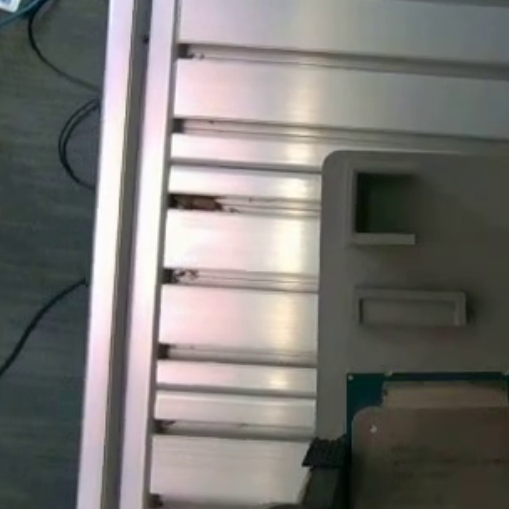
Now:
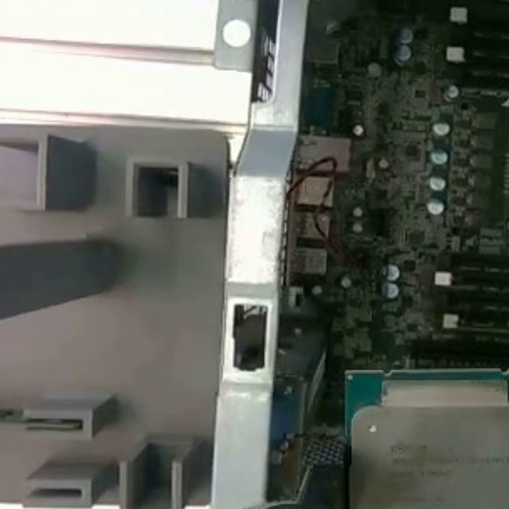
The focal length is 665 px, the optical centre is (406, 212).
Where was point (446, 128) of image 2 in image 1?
out of view
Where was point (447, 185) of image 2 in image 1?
out of view
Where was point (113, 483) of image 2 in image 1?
out of view
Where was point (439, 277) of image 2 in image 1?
out of view
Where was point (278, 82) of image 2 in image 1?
out of view
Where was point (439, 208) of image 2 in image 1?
out of view
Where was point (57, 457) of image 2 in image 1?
out of view
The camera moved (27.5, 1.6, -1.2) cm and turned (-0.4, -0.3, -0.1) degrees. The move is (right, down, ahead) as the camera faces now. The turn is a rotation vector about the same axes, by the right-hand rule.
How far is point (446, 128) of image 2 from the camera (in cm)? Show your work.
Same point in image 1: out of view, so can't triangulate
Depth by eye ≈ 34.6 cm
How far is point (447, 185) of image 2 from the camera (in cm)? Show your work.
Same point in image 1: out of view, so can't triangulate
Depth by eye ≈ 35.3 cm
